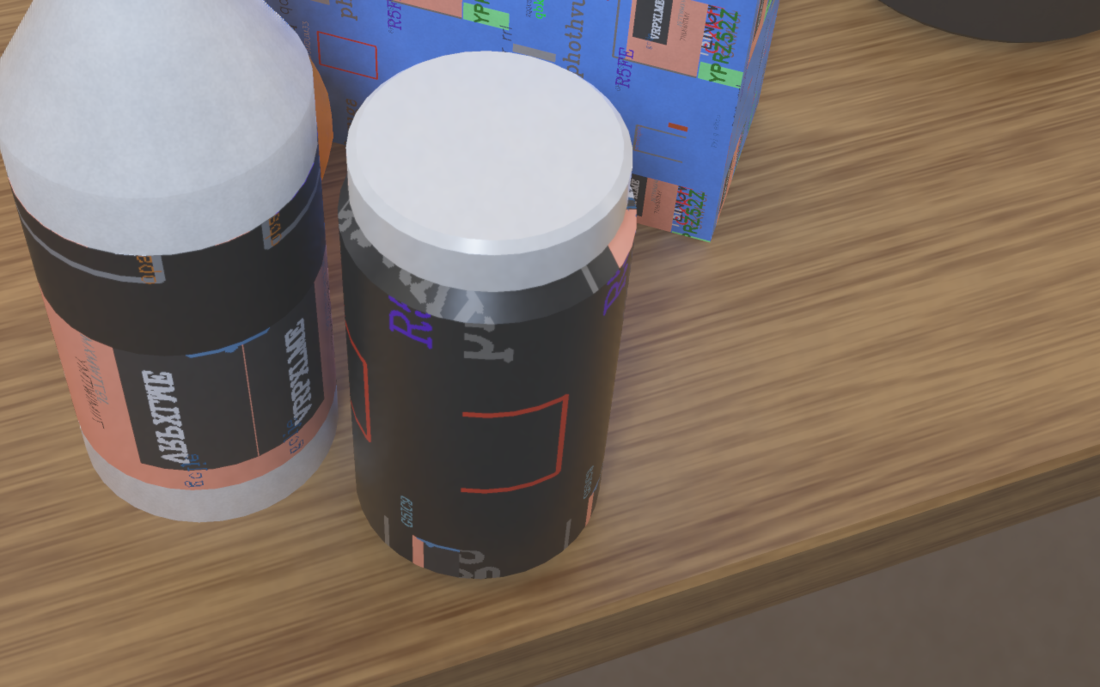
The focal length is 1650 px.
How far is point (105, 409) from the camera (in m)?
0.39
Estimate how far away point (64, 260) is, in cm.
35.1
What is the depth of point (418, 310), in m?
0.33
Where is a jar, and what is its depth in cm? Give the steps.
Location: (484, 307)
Edges: (346, 323), (625, 305)
Size in pixels = sqrt((625 - 346)^2 + (323 - 305)^2) = 280 px
Physical size: about 6.1 cm
Distance from the camera = focal length * physical size / size in pixels = 1650 * 6.1 / 280 = 35.9 cm
